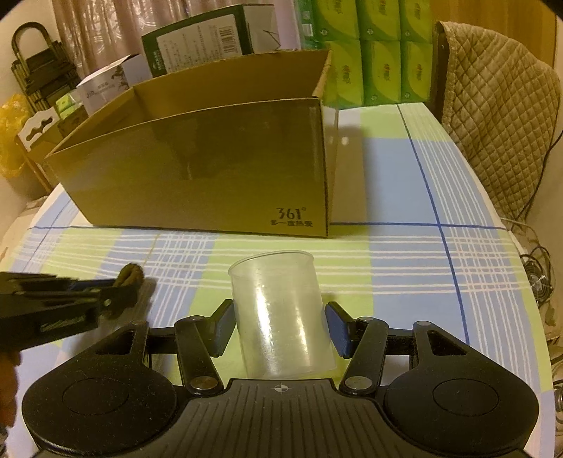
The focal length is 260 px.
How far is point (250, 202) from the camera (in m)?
0.220
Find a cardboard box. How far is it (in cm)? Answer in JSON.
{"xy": [239, 153], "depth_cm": 18.0}
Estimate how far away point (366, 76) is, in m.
0.378
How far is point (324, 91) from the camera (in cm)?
16.1
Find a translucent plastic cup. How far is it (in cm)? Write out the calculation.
Pixel: (282, 326)
Edge pixels: (236, 324), (322, 307)
Size in the image = sqrt((322 - 236)**2 + (324 - 307)**2) = 88 px
Actual size ~ 4.5 cm
Depth = focal length * actual size / size in the image = 260 * 4.5 / 88 = 13.3 cm
